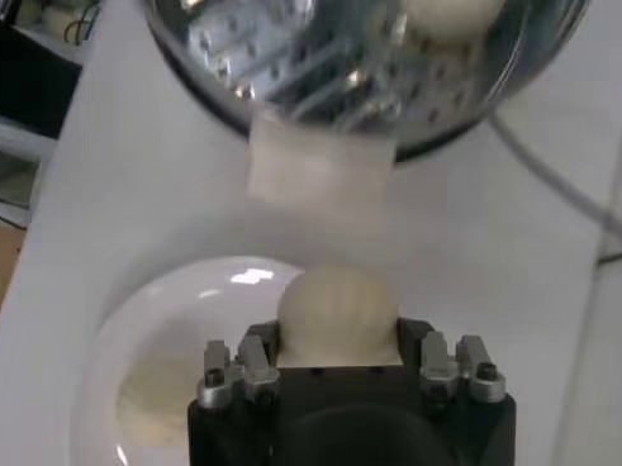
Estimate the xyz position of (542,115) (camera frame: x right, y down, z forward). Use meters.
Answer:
(0.267, -0.135, 0.468)

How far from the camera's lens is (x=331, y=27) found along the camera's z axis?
306 mm

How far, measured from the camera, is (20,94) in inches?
32.81

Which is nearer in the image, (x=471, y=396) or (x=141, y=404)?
(x=471, y=396)

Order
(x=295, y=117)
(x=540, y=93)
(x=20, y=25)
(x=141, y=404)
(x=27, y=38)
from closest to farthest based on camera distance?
1. (x=295, y=117)
2. (x=141, y=404)
3. (x=540, y=93)
4. (x=27, y=38)
5. (x=20, y=25)

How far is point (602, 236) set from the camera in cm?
45.8

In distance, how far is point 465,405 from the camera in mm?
138

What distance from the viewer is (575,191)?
46.1 centimetres

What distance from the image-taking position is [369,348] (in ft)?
0.747

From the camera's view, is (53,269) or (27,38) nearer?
(53,269)

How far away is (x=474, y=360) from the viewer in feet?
0.528

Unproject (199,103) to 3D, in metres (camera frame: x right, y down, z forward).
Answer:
(-0.074, -0.087, 0.284)

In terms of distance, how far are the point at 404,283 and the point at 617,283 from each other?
9.40 inches

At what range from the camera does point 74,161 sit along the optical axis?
17.21 inches

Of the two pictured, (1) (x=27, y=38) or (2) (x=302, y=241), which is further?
(1) (x=27, y=38)

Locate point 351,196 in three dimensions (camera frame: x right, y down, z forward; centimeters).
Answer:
(2.4, -2.1, 24.7)

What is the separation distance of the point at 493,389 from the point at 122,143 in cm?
42.3

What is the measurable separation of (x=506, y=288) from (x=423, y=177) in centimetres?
15.1

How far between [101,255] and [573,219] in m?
0.511

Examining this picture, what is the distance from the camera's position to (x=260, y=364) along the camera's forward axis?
6.26 inches

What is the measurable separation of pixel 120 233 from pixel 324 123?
0.843 ft

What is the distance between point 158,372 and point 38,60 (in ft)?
2.478

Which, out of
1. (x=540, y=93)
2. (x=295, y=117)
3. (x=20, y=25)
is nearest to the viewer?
(x=295, y=117)
